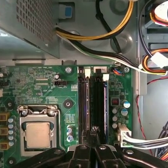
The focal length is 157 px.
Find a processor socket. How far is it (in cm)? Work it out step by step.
Position in the image: (38, 130)
Endpoints: (37, 122), (37, 148)
Span in the image = 148 - 122 = 26 px
True span ~ 3.2 cm
Depth = focal length * true span / span in the image = 157 * 3.2 / 26 = 19.3 cm
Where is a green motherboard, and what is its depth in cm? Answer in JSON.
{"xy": [33, 85], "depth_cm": 19.8}
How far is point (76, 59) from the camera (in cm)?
20.3
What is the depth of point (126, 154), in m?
0.100
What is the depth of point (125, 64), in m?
0.189
